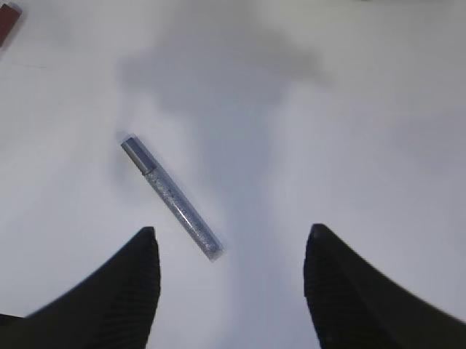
Is the silver glitter glue tube's width under 3 cm?
A: Yes
B: No
A
real length of the silver glitter glue tube?
A: 60.7 cm
B: 13.3 cm
C: 28.4 cm
B
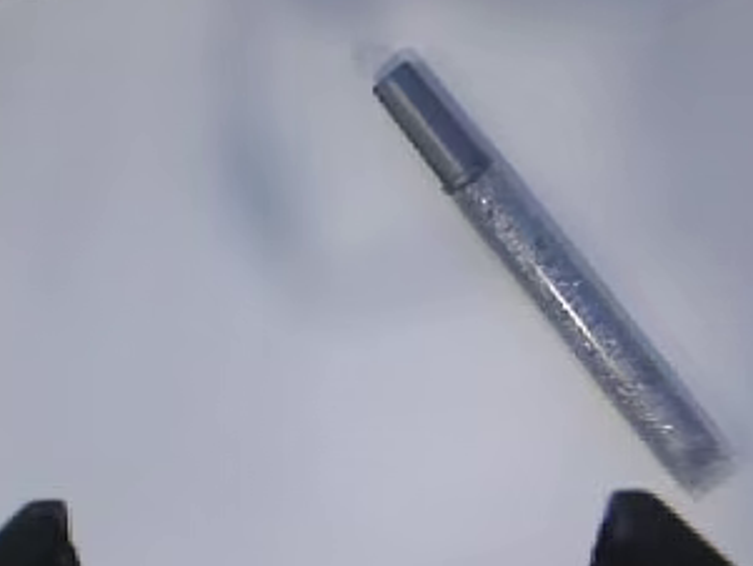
real length of the silver glue pen?
A: 13.2 cm
B: 6.9 cm
A
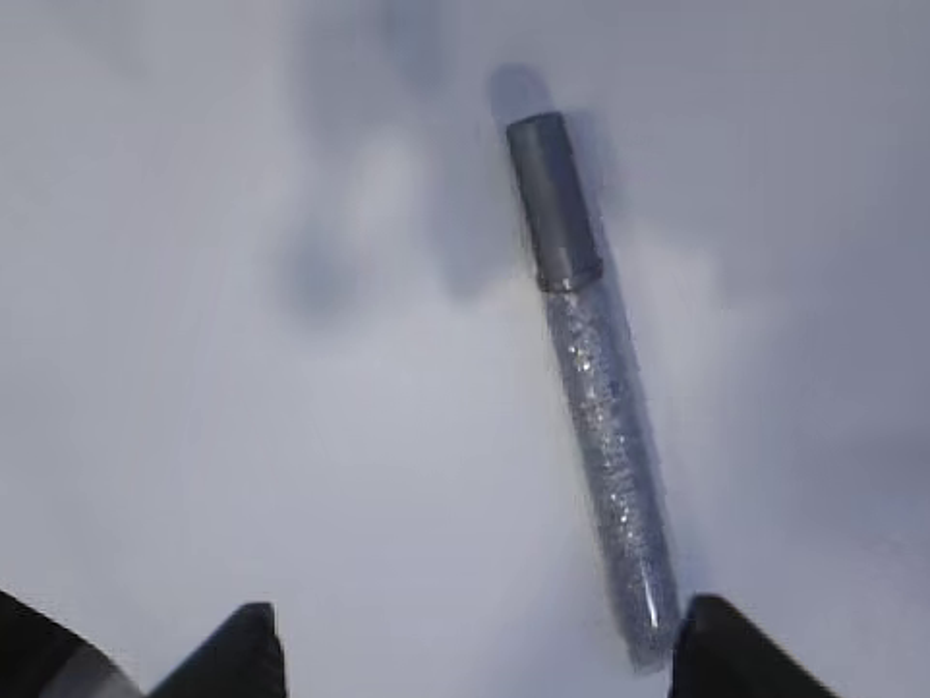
real length of the silver pen?
A: 6.3 cm
B: 3.1 cm
C: 12.8 cm
D: 1.6 cm
C
